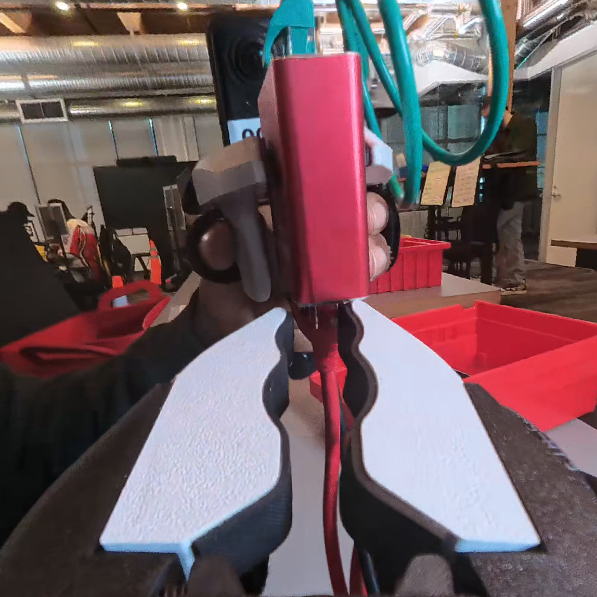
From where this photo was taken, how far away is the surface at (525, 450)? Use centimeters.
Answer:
Approx. 7.3 centimeters
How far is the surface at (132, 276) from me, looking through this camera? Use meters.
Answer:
Approx. 4.778 meters
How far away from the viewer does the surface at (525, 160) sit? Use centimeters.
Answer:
Approx. 336.1 centimeters
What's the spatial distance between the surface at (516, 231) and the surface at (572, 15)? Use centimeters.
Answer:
Approx. 202.5 centimeters
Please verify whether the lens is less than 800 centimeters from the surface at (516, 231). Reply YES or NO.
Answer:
YES
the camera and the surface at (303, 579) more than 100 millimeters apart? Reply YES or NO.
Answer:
YES
